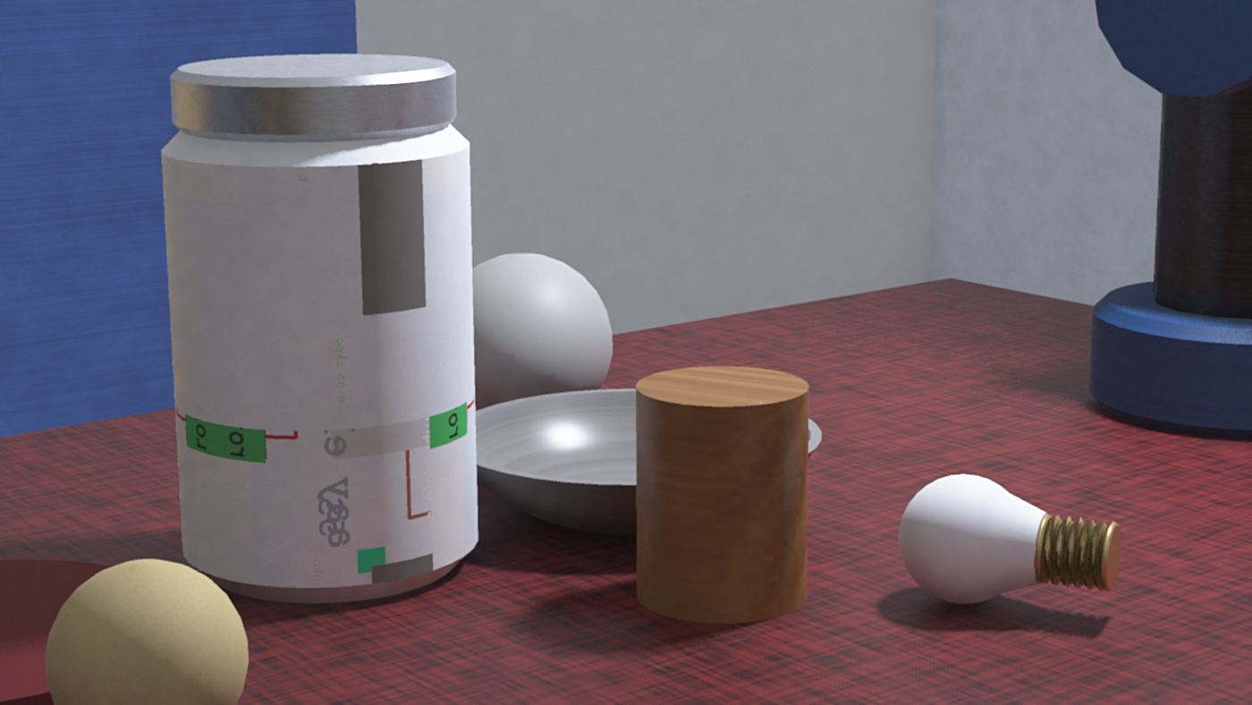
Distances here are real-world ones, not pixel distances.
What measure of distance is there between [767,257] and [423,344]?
4.061 m

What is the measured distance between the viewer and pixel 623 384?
750mm

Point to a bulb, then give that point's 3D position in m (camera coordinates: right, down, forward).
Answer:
(999, 543), at (0.088, 0.045, 0.508)

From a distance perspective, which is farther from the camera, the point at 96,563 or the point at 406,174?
the point at 96,563

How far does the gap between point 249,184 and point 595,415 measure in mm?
172

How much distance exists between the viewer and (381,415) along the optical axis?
0.515 m

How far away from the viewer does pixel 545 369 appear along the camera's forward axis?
0.657 meters

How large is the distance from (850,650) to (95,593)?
0.562 feet

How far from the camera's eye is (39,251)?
222.8cm

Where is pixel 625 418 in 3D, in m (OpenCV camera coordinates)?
(0.000, 0.020, 0.642)

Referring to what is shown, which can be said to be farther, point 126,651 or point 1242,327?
point 1242,327

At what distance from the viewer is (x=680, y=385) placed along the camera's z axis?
0.521m

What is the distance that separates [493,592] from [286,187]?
113 mm

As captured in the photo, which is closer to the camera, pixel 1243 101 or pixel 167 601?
pixel 167 601

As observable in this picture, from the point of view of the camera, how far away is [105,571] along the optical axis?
16.96 inches

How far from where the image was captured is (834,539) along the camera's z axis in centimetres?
57.5

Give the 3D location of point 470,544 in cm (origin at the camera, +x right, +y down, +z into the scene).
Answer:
(-3.9, 4.9, 54.7)

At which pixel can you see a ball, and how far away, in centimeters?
[536, 330], 65.5 centimeters

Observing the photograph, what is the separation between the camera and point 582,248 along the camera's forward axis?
4298 mm
